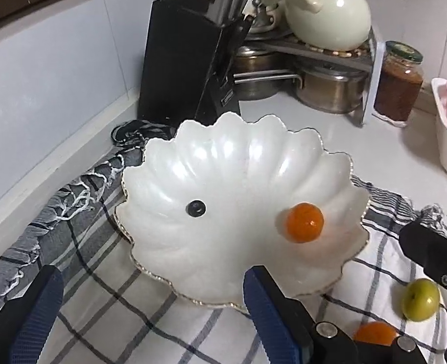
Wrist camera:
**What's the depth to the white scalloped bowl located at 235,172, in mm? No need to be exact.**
~420 mm

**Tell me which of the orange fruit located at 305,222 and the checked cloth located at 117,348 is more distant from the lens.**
the orange fruit

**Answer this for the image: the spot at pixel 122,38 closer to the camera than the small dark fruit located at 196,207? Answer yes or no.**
no

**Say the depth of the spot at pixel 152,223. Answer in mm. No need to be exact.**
~338 mm

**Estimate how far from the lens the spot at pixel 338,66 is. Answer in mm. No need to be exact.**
~482 mm

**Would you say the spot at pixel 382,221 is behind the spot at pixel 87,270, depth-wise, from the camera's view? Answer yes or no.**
yes

